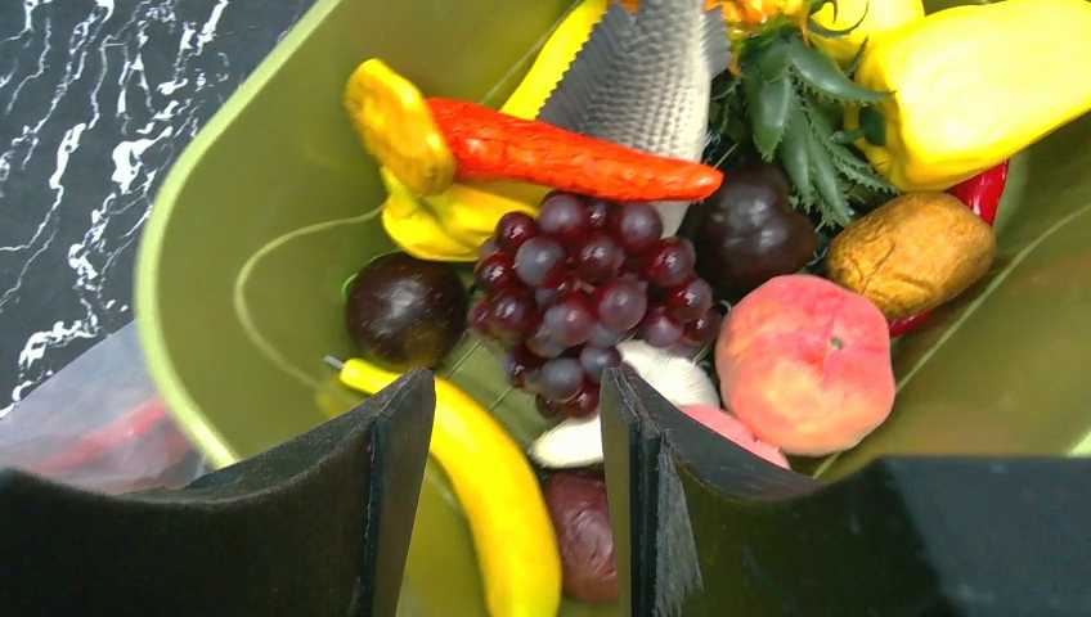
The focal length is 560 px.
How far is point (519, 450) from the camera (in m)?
0.280
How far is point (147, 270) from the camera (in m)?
0.195
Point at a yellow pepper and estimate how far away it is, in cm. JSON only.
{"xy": [979, 67], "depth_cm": 21.9}
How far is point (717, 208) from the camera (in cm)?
25.6
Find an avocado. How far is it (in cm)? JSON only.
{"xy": [407, 305], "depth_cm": 27.2}
